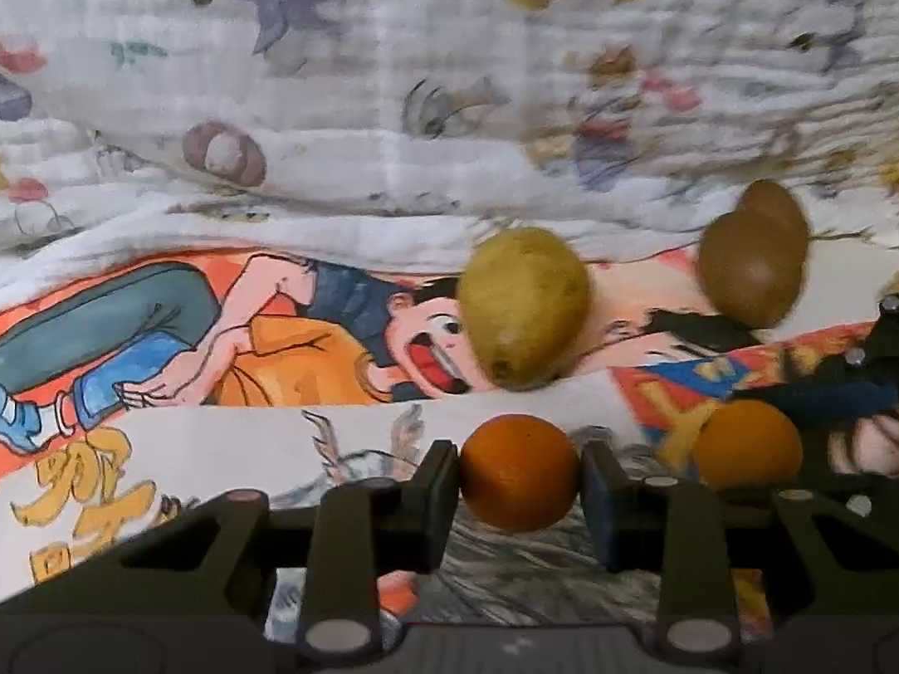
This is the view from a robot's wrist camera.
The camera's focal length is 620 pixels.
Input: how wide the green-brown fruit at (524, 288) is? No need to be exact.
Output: About 53 mm
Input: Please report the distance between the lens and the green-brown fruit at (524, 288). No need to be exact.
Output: About 237 mm
